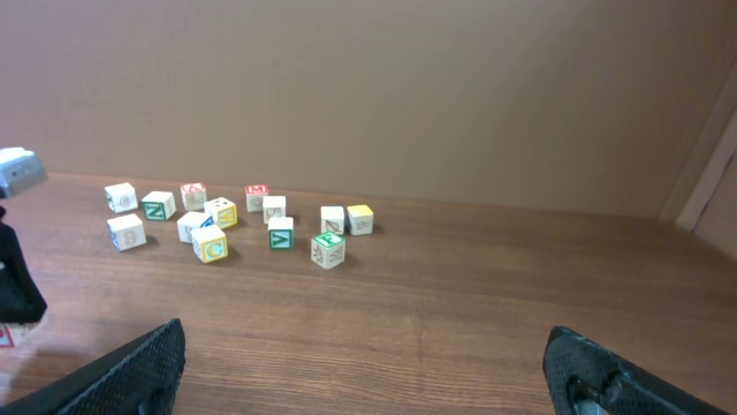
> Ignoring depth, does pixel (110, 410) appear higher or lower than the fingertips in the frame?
lower
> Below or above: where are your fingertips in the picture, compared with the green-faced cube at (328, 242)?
below
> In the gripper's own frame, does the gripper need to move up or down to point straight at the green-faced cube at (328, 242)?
down
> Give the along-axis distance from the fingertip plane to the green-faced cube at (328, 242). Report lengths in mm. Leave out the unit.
306
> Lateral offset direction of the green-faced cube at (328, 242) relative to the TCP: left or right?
left
